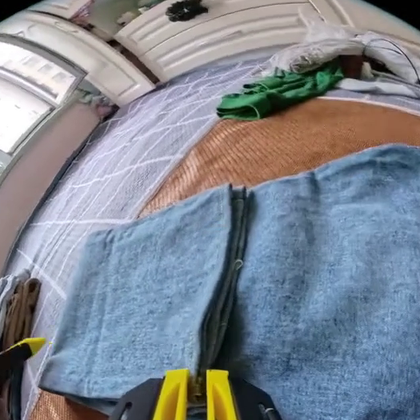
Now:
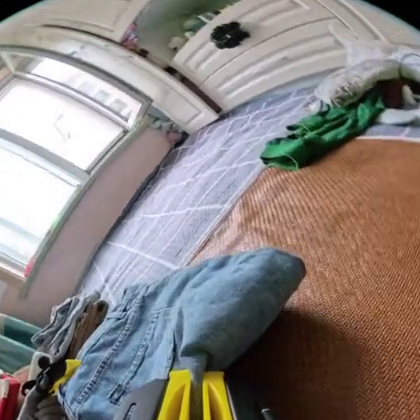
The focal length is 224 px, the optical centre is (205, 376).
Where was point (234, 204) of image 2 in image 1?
[186, 153]
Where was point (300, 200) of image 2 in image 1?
[267, 143]
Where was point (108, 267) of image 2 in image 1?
[35, 247]
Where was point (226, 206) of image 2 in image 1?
[178, 156]
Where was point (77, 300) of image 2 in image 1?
[5, 282]
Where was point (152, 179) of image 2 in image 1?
[78, 155]
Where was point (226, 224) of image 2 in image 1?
[181, 170]
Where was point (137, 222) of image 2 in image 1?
[65, 196]
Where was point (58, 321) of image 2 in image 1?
out of view
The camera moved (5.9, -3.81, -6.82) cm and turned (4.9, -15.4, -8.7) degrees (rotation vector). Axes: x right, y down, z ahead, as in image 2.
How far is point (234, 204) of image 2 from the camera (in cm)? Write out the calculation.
In image 1: (186, 153)
Lens distortion: too large to triangulate
Estimated depth ≈ 43.0 cm
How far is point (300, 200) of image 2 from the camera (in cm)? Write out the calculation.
In image 1: (267, 143)
Lens distortion: too large to triangulate
Estimated depth ≈ 29.7 cm
